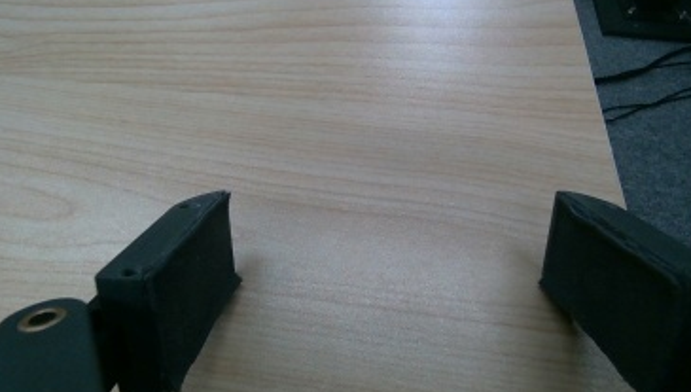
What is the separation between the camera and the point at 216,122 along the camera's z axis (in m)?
0.13

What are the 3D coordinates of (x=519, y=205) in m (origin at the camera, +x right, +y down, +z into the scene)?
(0.049, 0.003, 0.114)

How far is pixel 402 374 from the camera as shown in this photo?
0.306ft

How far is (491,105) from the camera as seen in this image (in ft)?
0.44

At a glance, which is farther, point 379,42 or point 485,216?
point 379,42

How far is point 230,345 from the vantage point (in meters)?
0.10

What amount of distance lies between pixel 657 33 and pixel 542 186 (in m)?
1.47

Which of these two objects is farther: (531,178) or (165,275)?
(531,178)

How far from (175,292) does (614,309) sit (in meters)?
0.07

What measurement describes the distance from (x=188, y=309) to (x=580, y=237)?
0.238ft

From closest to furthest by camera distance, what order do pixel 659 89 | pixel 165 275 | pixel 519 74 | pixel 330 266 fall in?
pixel 165 275 < pixel 330 266 < pixel 519 74 < pixel 659 89

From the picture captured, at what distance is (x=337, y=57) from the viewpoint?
0.15 meters

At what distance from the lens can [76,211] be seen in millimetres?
117

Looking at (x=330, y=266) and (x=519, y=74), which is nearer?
(x=330, y=266)

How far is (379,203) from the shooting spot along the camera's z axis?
0.380ft

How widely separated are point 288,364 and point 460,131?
0.08m

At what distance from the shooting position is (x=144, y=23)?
15.8 centimetres

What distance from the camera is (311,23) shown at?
0.16 m

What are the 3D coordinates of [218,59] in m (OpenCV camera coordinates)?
(-0.045, -0.049, 0.148)

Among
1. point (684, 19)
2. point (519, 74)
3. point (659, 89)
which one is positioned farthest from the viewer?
point (684, 19)

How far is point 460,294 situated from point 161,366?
69 millimetres

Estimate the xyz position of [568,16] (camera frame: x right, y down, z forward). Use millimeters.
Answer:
(87, -70, 157)

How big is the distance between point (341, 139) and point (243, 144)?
1.20 inches
